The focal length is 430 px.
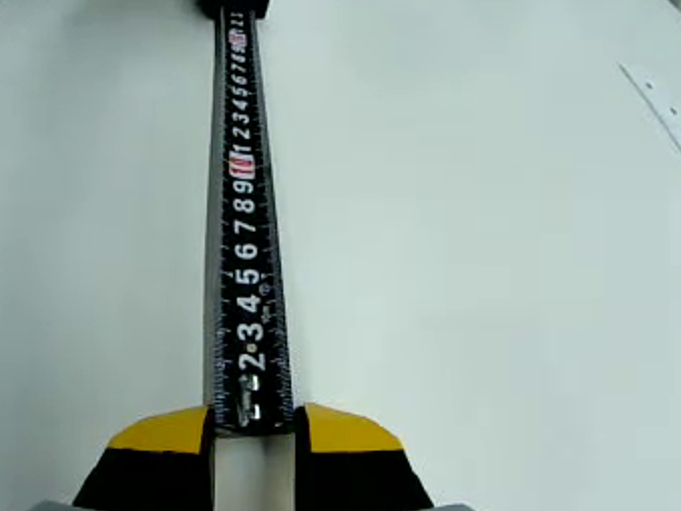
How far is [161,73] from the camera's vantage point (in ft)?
0.678

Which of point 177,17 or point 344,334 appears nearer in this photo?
point 344,334

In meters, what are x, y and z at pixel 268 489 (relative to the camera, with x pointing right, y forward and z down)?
(-0.020, 0.124, 0.078)

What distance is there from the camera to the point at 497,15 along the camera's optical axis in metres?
0.306

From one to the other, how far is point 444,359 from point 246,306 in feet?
0.256

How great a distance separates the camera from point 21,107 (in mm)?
179

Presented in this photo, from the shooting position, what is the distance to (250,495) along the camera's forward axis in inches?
4.80

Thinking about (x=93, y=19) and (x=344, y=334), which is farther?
(x=93, y=19)

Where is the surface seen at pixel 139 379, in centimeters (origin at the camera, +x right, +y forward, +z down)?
(-6.8, 13.3, 4.6)

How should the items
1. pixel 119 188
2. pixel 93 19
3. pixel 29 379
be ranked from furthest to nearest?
pixel 93 19 → pixel 119 188 → pixel 29 379

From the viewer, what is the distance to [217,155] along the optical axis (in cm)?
17.6

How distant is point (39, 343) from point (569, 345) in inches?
8.63

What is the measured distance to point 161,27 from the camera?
0.230 meters

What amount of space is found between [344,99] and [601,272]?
0.546 ft

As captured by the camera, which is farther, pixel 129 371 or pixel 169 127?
pixel 169 127

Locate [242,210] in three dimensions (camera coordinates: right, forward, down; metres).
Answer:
(-0.038, 0.161, -0.017)

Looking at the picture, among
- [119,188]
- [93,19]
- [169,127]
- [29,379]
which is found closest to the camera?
[29,379]

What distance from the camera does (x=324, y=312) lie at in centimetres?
15.9

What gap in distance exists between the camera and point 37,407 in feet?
0.387

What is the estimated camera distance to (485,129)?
0.738 ft

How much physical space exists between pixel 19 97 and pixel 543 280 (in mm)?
299

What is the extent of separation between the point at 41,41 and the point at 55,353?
225mm

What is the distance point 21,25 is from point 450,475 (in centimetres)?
38.5
